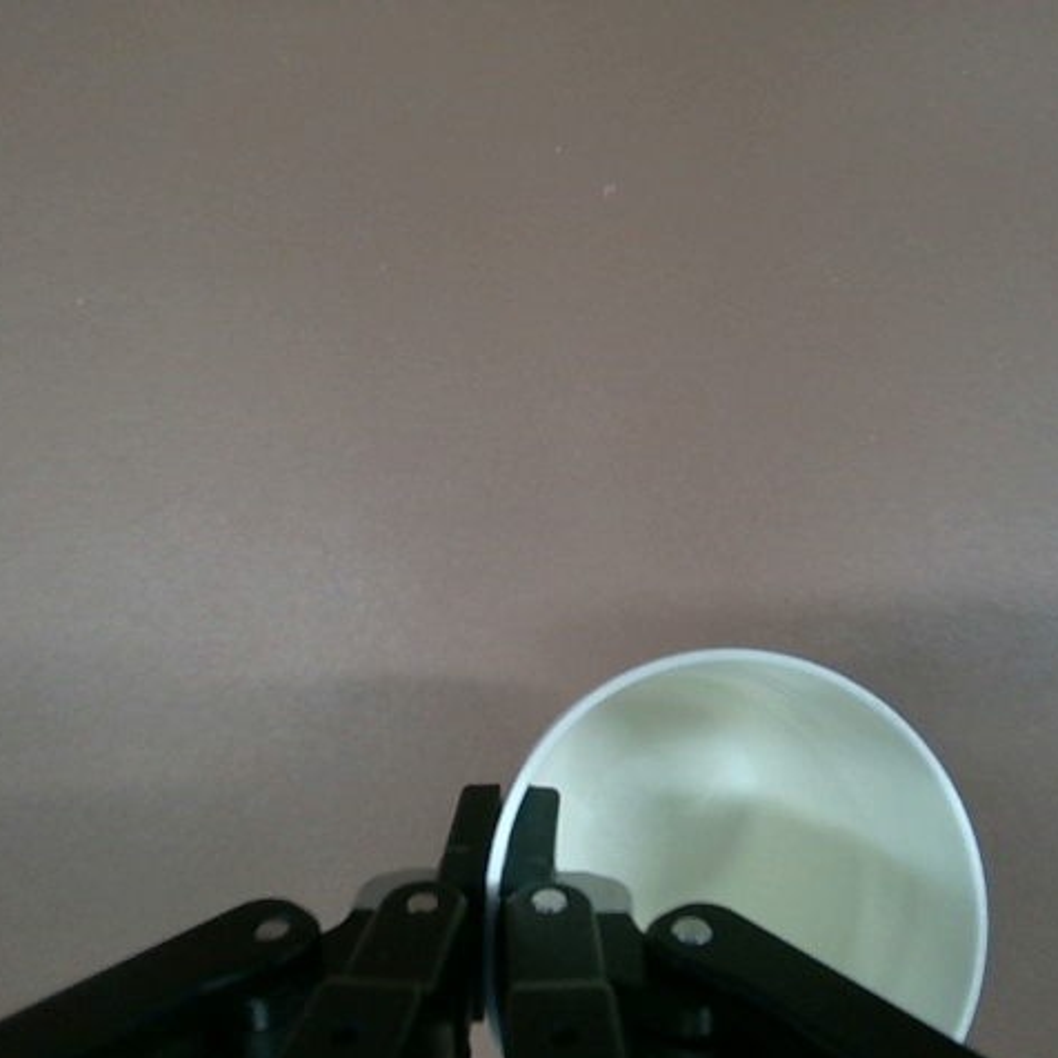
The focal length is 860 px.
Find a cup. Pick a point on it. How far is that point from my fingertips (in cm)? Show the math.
Where the fingertips would meet: at (506, 868), depth ≈ 16.4 cm
Cup: at (739, 779), depth ≈ 20.0 cm
Ahead = object depth - fingertip depth = 20.0 - 16.4 = 3.6 cm
Right of the fingertips ≈ 5.2 cm
Down from the fingertips ≈ -0.7 cm
Distance = √(ahead² + right² + down²) = √(3.6² + 5.2² + (-0.7)²) = 6.4 cm
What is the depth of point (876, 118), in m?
0.285
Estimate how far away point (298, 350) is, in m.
0.277
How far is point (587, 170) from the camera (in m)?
0.283
